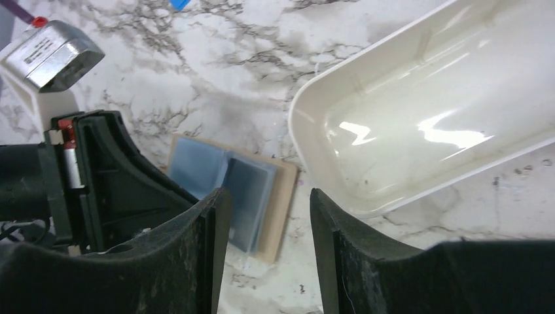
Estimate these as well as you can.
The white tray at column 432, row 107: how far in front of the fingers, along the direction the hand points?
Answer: 107 millimeters.
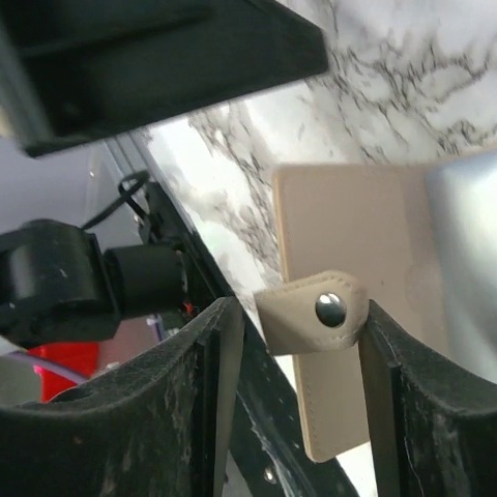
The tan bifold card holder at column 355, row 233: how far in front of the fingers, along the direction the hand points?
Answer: 32 millimeters.
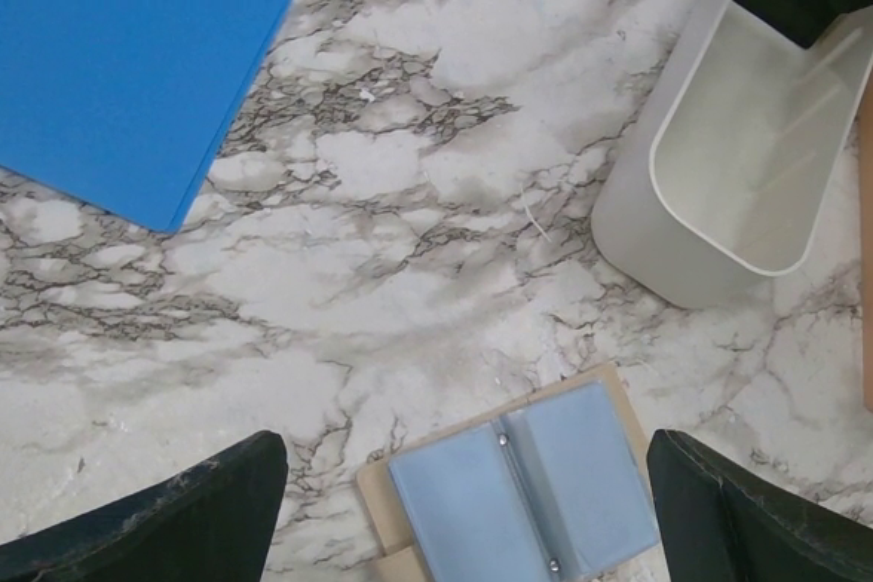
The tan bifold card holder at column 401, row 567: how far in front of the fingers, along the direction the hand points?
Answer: 41 millimeters.
